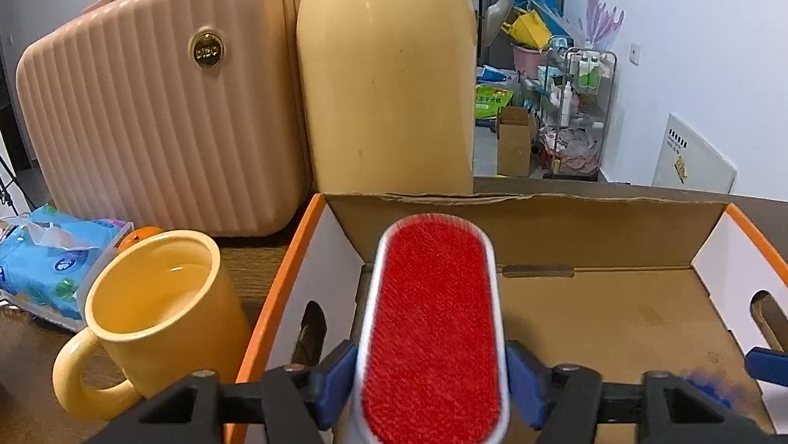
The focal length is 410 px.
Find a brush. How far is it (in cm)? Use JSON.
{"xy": [432, 349], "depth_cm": 13.5}
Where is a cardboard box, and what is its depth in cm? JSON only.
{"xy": [626, 320], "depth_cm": 27.3}
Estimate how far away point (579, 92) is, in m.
1.720
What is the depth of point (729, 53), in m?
0.832
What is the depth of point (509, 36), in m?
2.390
